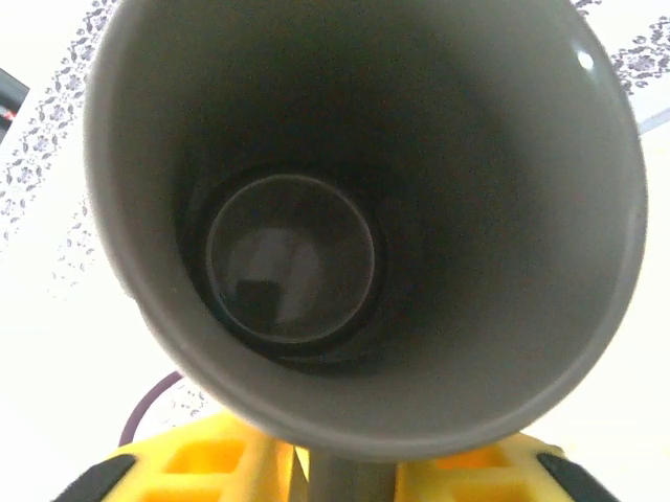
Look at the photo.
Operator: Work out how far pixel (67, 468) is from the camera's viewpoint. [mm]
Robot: It's about 663 mm away.
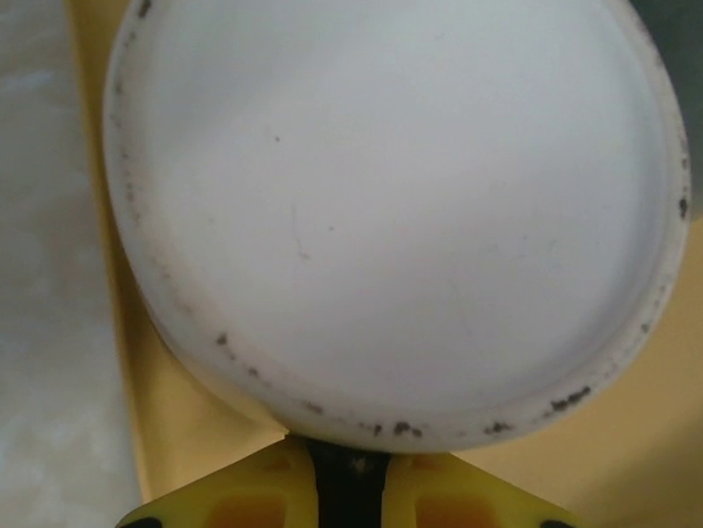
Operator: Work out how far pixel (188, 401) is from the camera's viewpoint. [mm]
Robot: It's about 152 mm away.
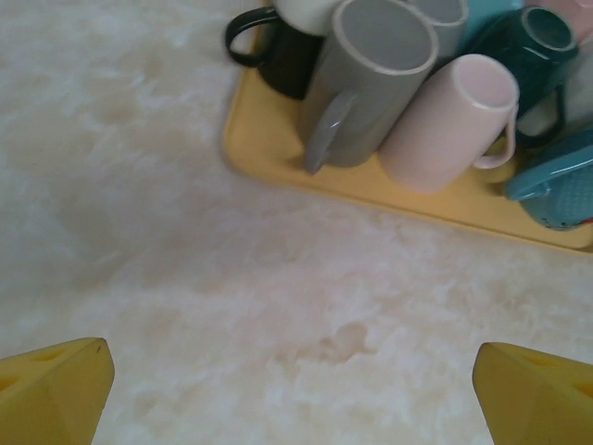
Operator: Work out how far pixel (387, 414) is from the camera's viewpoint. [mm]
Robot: It's about 266 mm away.
